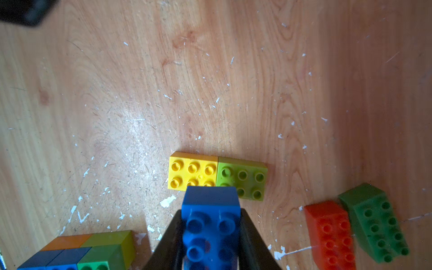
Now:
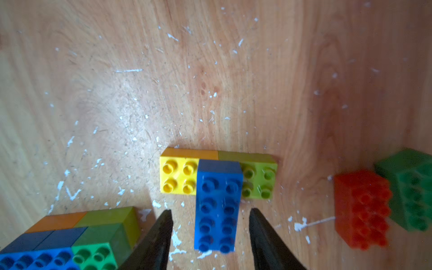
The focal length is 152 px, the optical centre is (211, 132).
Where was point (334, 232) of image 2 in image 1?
[313, 262]
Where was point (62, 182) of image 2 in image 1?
[75, 207]
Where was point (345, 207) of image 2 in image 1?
[315, 236]
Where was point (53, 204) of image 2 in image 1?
[65, 226]
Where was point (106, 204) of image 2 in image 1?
[108, 227]
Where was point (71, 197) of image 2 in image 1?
[81, 220]
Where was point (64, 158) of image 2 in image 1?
[80, 186]
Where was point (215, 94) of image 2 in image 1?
[199, 137]
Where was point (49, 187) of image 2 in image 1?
[64, 211]
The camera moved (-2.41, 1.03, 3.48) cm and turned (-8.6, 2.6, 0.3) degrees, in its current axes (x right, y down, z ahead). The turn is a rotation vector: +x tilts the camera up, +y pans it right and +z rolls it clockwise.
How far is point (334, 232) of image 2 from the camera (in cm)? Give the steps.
Match in image 1: (313, 262)
Lens distortion: small, but non-square pixels can throw off triangulation
Depth by eye ~ 16.3 cm
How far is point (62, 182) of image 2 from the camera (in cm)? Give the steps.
Match in image 1: (75, 207)
Lens distortion: small, but non-square pixels can throw off triangulation
Depth by eye ~ 15.0 cm
